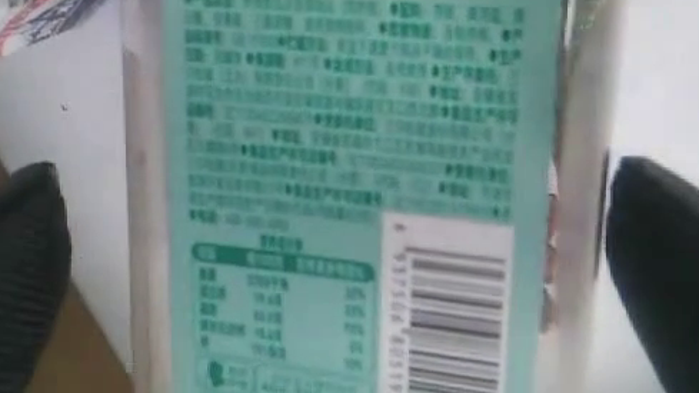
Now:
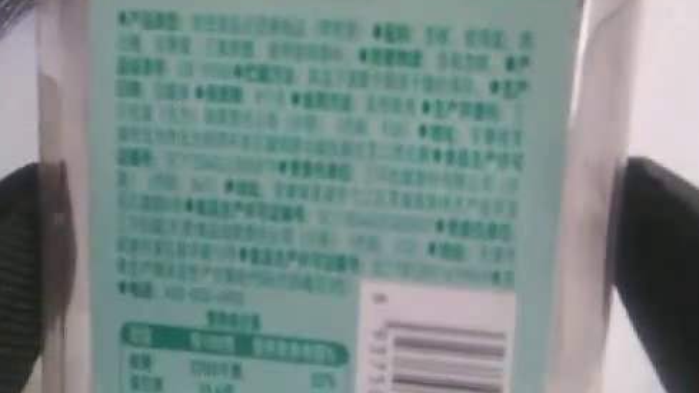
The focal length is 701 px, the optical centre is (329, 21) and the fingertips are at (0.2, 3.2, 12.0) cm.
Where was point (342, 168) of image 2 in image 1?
[367, 121]
